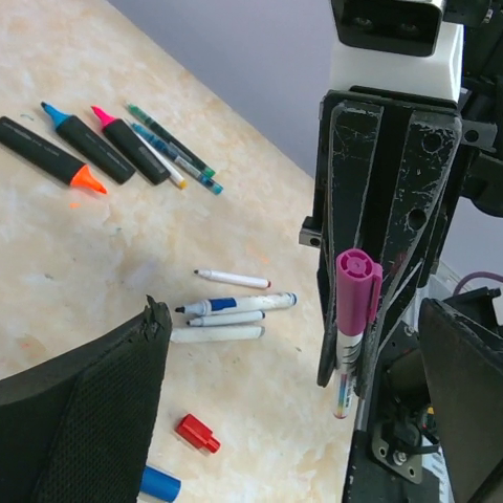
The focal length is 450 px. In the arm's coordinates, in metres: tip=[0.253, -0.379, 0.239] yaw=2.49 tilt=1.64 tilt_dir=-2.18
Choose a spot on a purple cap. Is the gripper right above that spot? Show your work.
Purple cap: pixel (359, 271)
Where the gripper would land: (88, 488)
Error right in the image ≈ 0.009 m
Error up in the image ≈ 0.006 m
Image right, in the arm's axes = (cos(yaw), sin(yaw)) = (cos(2.49), sin(2.49)) = (-0.795, 0.606)
Image up, in the arm's axes = (-sin(yaw), cos(yaw)) = (-0.606, -0.795)
Move = error right × image right + error up × image up = 0.009 × (-0.795, 0.606) + 0.006 × (-0.606, -0.795) = (-0.011, 0.001) m
Target = tip + move = (0.253, -0.379) + (-0.011, 0.001) = (0.242, -0.378) m
Distance to move = √((-0.011)² + 0.001²) = 0.011 m
Lined up (within 0.02 m)? 0.011 < 0.02, so yes
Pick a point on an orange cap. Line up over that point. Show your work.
Orange cap: pixel (82, 180)
Where the gripper would land: (88, 488)
Error right in the image ≈ -0.086 m
Error up in the image ≈ 0.226 m
Image right, in the arm's axes = (cos(yaw), sin(yaw)) = (cos(2.49), sin(2.49)) = (-0.795, 0.606)
Image up, in the arm's axes = (-sin(yaw), cos(yaw)) = (-0.606, -0.795)
Move = error right × image right + error up × image up = -0.086 × (-0.795, 0.606) + 0.226 × (-0.606, -0.795) = (-0.069, -0.232) m
Target = tip + move = (0.253, -0.379) + (-0.069, -0.232) = (0.184, -0.611) m
Distance to move = √((-0.069)² + (-0.232)²) = 0.242 m
Lined up to begin with (within 0.02 m)? 0.242 ≥ 0.02, so no
